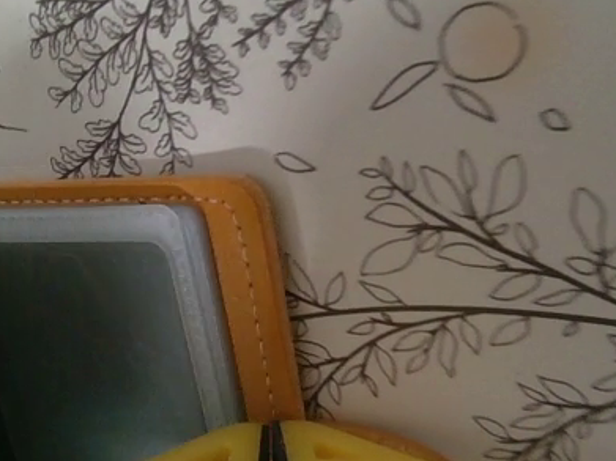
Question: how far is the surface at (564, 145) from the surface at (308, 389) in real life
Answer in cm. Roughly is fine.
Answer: About 5 centimeters apart.

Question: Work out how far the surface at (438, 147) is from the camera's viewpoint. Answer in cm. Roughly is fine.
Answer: The surface at (438, 147) sits about 8 centimeters away.

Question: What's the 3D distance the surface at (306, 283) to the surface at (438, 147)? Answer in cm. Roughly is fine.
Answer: Looks like 3 centimeters.

